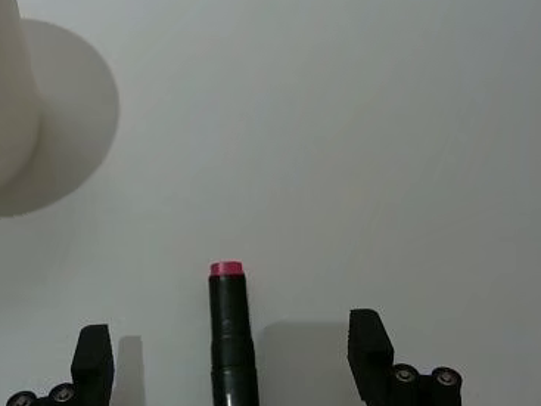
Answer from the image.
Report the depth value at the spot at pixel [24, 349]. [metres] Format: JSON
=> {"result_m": 0.214}
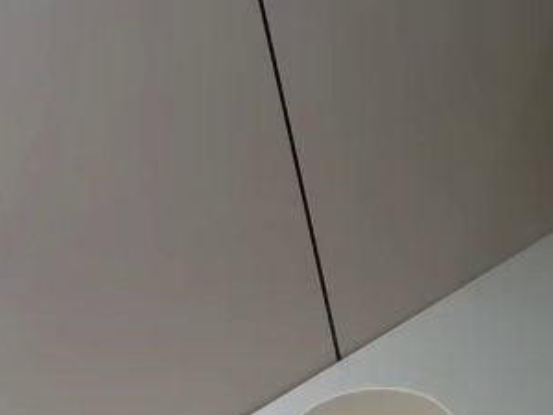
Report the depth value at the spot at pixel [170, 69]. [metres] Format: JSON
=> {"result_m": 0.513}
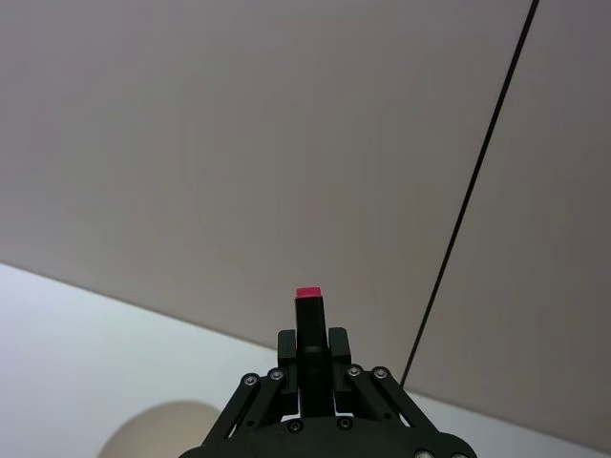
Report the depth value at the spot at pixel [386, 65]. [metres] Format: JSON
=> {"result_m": 0.292}
